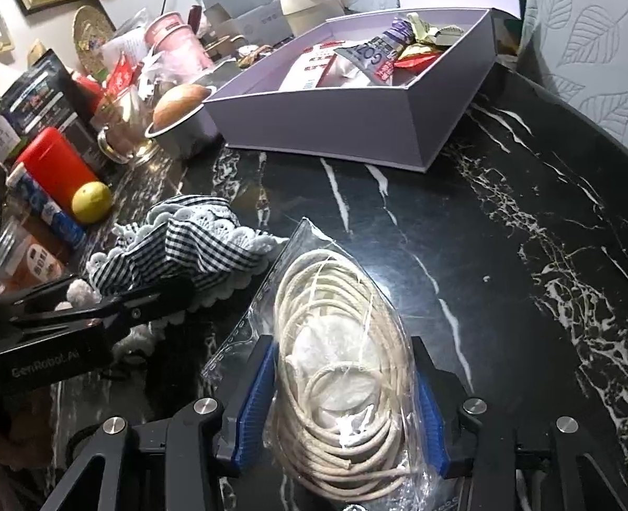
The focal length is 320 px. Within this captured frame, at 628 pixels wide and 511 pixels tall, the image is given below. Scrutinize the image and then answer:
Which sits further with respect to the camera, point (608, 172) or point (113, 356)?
point (608, 172)

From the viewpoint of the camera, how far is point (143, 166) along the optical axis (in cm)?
42.1

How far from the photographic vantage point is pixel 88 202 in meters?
0.335

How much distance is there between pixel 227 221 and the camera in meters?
0.169

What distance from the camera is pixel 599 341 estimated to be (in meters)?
0.092

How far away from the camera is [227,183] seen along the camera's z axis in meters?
0.273

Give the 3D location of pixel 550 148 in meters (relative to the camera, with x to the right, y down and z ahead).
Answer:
(0.154, -0.072, 0.162)

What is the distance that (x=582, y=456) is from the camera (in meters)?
0.043

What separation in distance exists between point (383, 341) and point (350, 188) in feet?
0.403

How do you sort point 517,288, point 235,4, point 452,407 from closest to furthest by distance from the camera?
point 452,407 < point 517,288 < point 235,4

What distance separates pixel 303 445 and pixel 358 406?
0.92 inches

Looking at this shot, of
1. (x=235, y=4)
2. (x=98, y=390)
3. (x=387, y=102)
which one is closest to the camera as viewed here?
(x=387, y=102)

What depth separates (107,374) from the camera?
0.629 ft

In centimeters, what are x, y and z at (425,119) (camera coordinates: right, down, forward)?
(6.4, -8.0, 17.0)

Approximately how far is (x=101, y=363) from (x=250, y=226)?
13.9cm

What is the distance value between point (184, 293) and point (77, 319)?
0.063m

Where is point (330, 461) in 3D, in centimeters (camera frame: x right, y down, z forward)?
(0.4, 6.6, 8.8)

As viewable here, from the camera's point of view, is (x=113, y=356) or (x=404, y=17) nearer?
(x=113, y=356)

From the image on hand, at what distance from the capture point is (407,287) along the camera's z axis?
148mm

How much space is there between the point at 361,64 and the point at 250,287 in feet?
0.755

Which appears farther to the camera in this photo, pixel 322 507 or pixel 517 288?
pixel 517 288

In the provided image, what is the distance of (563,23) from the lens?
28.4cm

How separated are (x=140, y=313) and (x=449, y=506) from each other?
15.7 cm
